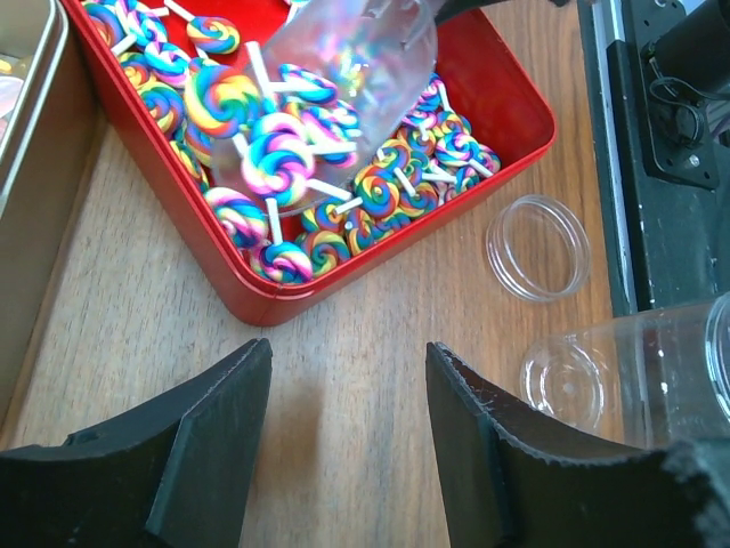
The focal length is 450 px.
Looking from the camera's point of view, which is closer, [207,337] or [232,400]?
[232,400]

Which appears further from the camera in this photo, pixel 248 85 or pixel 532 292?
pixel 532 292

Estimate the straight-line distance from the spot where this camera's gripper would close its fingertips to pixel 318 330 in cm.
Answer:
6.9

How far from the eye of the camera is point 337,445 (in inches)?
7.99

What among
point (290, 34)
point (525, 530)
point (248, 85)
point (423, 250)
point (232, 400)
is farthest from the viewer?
point (423, 250)

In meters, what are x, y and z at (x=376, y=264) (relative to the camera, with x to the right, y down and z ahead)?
(0.002, -0.007, 0.224)

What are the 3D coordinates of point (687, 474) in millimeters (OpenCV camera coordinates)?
(25, 15, 34)

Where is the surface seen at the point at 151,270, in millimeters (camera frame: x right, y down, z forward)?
(-98, -3, 196)

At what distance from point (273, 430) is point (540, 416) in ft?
0.456

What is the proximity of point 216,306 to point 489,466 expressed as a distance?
0.517 feet

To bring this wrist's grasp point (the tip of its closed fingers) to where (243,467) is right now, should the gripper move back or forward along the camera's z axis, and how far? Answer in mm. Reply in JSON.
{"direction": "back", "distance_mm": 33}

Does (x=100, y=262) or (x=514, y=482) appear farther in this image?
(x=100, y=262)

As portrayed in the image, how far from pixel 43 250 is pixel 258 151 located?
0.095 meters

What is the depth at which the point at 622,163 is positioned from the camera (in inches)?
13.59

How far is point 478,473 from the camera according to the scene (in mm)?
81

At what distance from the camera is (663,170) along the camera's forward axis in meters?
0.332

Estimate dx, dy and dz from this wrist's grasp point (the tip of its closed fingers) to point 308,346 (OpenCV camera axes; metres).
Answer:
(-0.022, 0.008, 0.063)

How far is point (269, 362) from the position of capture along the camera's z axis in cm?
14.8

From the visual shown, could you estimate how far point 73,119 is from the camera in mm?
179

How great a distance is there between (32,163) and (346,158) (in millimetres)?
110

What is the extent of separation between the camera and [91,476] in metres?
0.052

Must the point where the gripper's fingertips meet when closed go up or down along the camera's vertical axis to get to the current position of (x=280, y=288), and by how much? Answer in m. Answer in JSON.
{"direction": "up", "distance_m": 0.021}

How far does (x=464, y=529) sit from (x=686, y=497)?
6.8cm

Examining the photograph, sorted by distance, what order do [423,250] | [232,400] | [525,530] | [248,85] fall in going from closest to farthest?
[525,530] < [232,400] < [248,85] < [423,250]

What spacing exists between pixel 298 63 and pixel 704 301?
0.621 ft

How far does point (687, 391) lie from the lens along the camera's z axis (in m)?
0.169

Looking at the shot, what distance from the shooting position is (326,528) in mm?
191
